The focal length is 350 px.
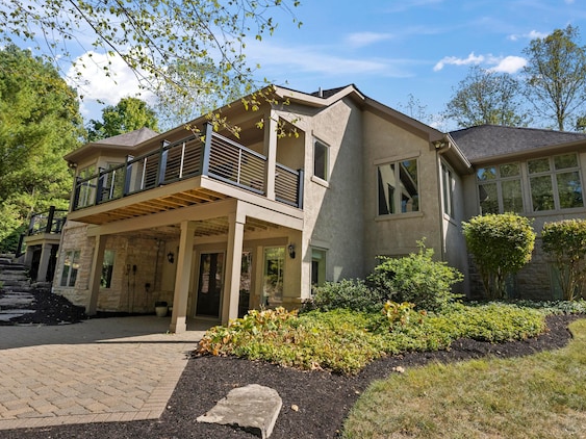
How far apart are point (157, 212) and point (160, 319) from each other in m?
3.68

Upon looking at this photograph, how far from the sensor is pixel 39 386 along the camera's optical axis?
3971 millimetres

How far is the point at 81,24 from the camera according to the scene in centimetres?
472

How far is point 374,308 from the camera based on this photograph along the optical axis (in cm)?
779

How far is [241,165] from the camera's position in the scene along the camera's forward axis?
8.21m

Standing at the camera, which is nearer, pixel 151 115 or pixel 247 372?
pixel 247 372

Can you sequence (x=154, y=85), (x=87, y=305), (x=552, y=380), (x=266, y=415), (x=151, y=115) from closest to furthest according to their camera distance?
(x=266, y=415) < (x=552, y=380) < (x=154, y=85) < (x=87, y=305) < (x=151, y=115)

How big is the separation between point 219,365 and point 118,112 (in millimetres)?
29941

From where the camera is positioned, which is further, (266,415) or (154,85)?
(154,85)

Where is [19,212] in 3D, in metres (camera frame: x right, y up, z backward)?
(-16.50, 0.41, -21.23)

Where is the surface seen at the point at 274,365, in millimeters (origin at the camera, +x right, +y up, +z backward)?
(-255, -2010, -4761)

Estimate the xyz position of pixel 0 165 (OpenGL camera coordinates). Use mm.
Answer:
(-16604, 3045, -20014)

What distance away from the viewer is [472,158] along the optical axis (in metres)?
12.3

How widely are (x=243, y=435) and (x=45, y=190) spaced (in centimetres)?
2495

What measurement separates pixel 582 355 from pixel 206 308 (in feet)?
31.1

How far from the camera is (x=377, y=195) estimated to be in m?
11.3

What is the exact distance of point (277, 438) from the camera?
9.70ft

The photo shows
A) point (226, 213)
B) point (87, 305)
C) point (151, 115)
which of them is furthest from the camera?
point (151, 115)

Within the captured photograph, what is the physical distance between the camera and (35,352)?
5.81m

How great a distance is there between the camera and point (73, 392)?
374 cm

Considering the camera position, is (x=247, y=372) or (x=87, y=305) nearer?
(x=247, y=372)

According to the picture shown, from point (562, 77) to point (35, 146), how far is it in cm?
3105

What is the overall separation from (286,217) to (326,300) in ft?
7.43
